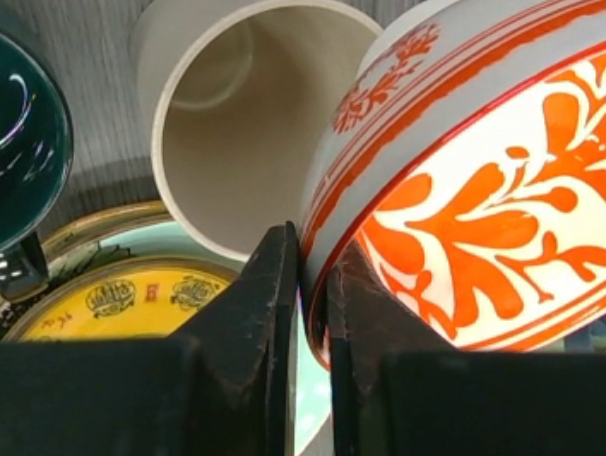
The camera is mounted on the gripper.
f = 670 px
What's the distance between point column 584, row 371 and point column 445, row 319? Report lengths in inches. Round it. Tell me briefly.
The estimated distance from point column 445, row 319 to point column 584, row 371 is 6 in.
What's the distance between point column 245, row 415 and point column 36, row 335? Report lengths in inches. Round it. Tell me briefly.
The estimated distance from point column 36, row 335 to point column 245, row 415 is 11 in.
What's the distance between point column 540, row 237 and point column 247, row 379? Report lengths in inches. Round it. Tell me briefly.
The estimated distance from point column 247, row 379 to point column 540, row 237 is 6 in.
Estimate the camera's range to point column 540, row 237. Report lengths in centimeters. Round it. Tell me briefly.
In camera coordinates, point column 540, row 237 has a depth of 19 cm.
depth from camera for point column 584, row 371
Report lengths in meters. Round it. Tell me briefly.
Along the camera's viewing axis, point column 584, row 371 is 0.03 m out.
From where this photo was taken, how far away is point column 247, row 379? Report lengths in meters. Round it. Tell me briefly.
The estimated depth of point column 247, row 379 from the camera is 0.07 m.
